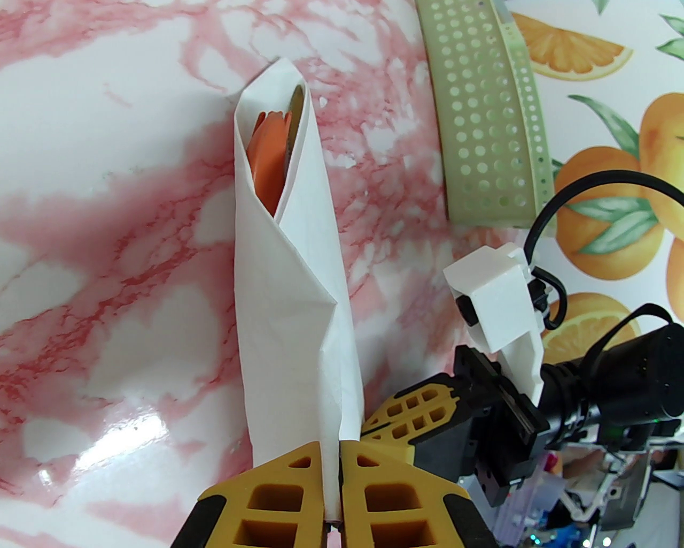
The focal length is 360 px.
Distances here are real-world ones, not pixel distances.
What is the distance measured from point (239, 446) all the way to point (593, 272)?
28.47 inches

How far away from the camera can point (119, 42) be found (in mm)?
94

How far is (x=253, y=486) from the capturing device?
2.58 inches

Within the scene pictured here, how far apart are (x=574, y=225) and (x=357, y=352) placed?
625 mm

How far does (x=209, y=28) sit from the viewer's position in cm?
12.4

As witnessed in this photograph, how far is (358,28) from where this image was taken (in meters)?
0.207

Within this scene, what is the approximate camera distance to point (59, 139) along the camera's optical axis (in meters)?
0.084

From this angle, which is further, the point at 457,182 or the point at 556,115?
the point at 556,115

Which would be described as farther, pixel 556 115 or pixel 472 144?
pixel 556 115

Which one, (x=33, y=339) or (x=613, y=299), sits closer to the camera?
(x=33, y=339)

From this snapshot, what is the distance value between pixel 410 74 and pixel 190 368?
271 millimetres

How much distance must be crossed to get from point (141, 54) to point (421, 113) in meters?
0.230

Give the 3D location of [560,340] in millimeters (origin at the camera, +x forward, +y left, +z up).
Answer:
(653, -493, -141)

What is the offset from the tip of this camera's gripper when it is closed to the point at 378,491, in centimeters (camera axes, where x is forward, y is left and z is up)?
(-2.4, -1.5, -0.1)

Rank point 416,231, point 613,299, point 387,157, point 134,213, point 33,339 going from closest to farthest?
1. point 33,339
2. point 134,213
3. point 387,157
4. point 416,231
5. point 613,299

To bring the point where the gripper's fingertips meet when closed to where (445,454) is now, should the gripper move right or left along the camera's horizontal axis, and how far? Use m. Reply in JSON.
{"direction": "right", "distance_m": 0.068}

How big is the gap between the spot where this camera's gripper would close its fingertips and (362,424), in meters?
0.120

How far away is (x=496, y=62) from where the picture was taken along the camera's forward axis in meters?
0.241

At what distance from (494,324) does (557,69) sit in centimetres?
68.6

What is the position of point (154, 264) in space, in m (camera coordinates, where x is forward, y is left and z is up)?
(0.117, 0.063, 0.004)

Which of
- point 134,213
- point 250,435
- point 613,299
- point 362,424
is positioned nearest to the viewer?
point 134,213

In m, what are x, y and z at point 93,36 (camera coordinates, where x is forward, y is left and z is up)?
(0.085, 0.089, 0.089)

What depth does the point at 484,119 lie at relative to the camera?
0.857ft

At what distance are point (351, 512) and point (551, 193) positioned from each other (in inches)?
18.27

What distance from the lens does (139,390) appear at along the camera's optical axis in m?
0.110

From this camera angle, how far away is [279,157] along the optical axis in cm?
13.8

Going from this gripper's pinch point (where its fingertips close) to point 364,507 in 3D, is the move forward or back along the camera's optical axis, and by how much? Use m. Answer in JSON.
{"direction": "back", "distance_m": 0.033}
